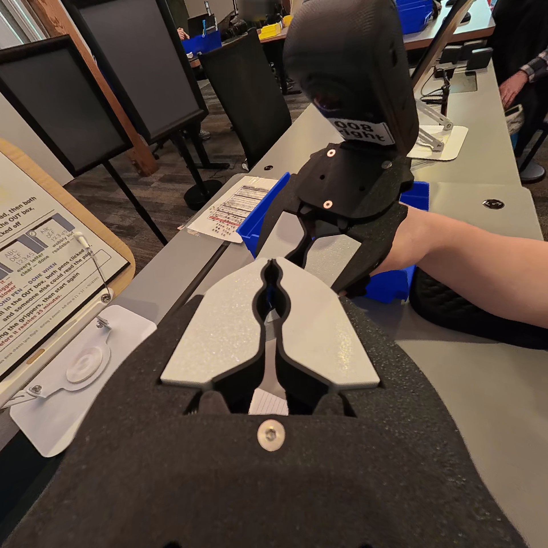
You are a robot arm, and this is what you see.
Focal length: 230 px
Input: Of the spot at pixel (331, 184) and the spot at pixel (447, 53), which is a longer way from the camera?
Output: The spot at pixel (447, 53) lies farther out.
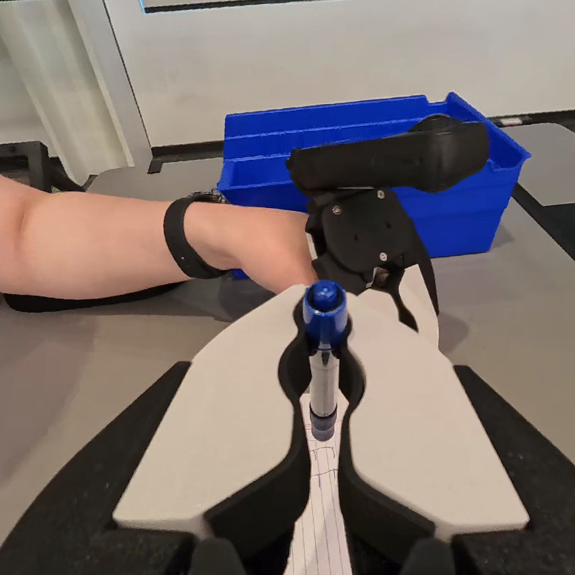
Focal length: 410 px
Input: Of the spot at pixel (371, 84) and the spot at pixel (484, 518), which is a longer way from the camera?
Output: The spot at pixel (371, 84) lies farther out.
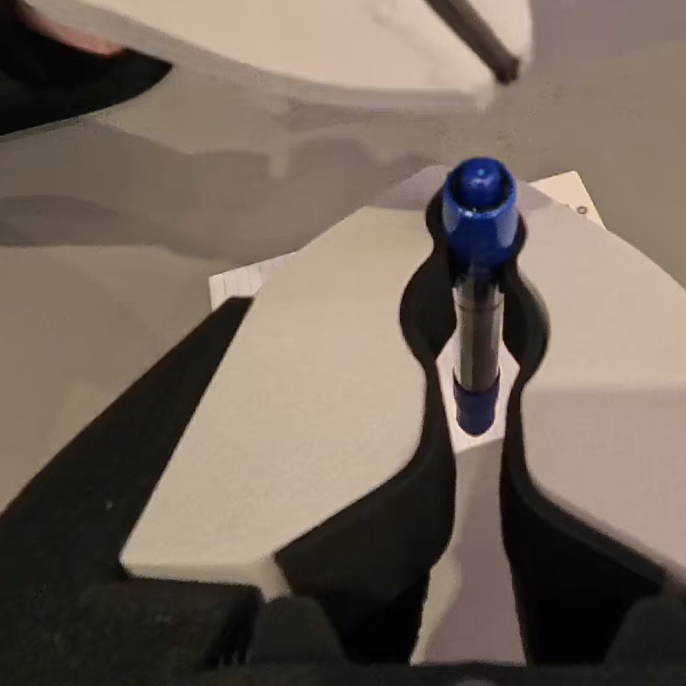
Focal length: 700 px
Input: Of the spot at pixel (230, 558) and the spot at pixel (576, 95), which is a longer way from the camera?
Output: The spot at pixel (576, 95) lies farther out.
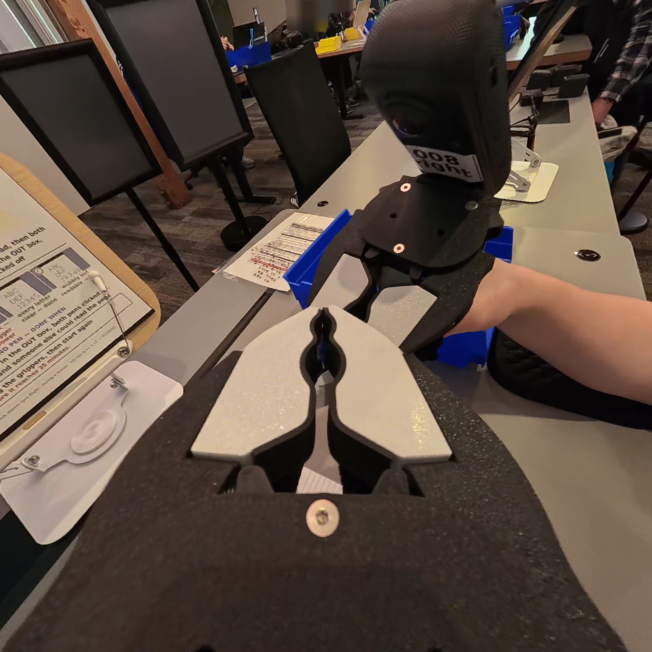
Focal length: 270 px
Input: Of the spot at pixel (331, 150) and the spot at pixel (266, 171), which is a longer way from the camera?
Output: The spot at pixel (266, 171) lies farther out.
